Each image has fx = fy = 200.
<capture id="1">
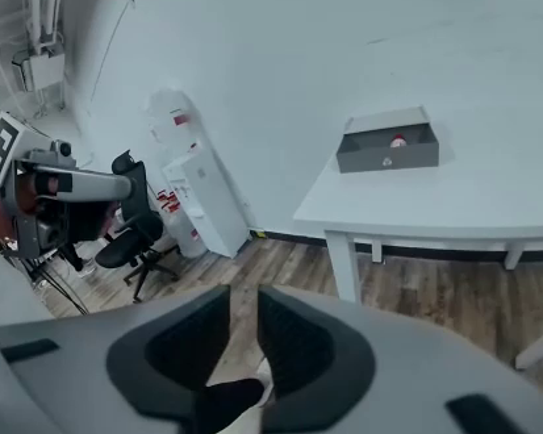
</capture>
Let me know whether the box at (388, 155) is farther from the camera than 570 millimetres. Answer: nope
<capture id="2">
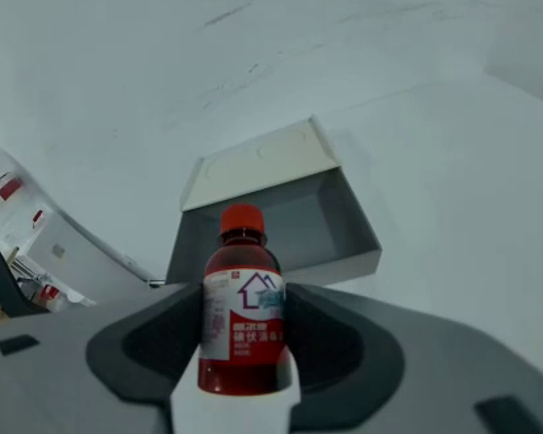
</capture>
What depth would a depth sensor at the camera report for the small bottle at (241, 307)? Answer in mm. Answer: approx. 101 millimetres
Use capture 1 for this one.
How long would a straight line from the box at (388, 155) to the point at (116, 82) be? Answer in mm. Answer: approx. 2085 millimetres
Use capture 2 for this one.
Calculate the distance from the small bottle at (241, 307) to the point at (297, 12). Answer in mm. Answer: approx. 481 millimetres
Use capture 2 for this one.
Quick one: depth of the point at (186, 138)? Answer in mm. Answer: approx. 466 millimetres
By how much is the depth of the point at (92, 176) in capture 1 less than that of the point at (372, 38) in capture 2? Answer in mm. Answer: 172 millimetres
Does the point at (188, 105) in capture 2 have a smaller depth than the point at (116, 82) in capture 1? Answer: yep
